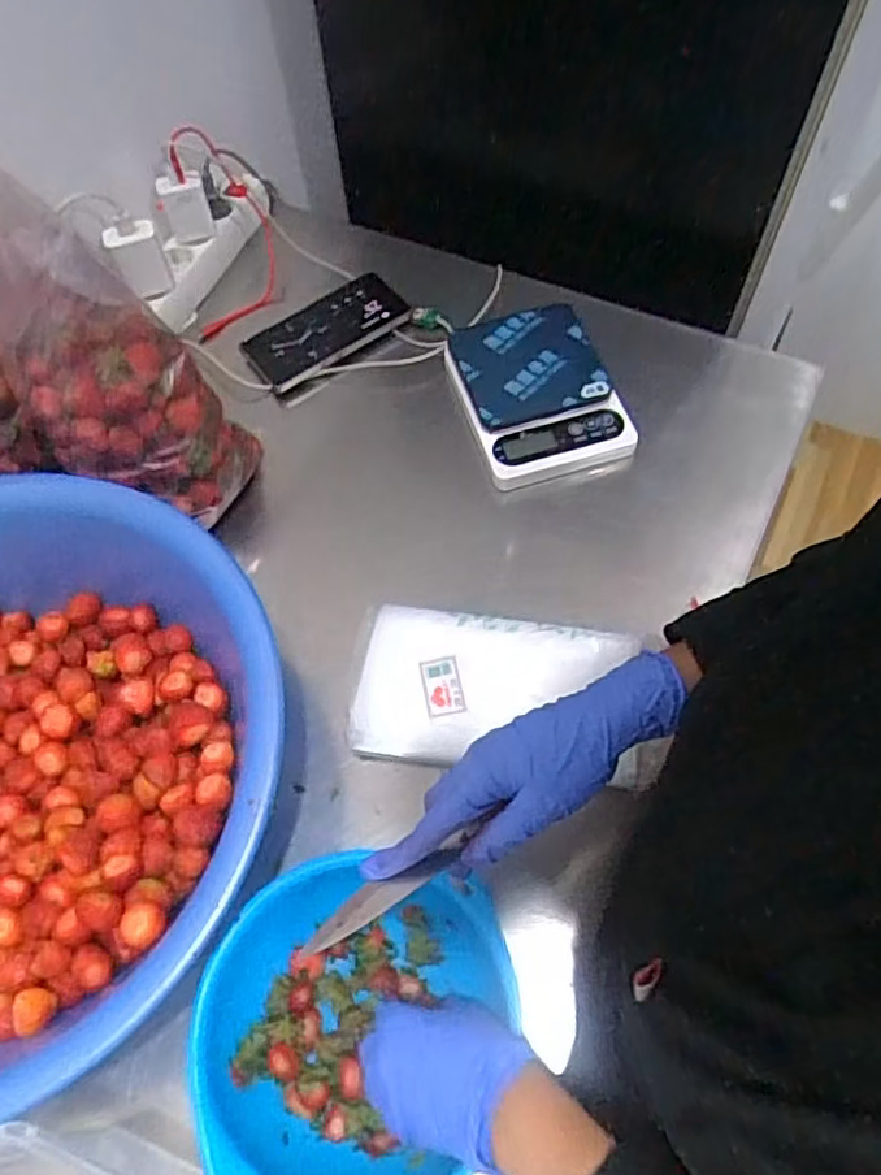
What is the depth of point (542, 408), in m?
0.715
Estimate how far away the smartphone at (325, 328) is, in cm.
79.6
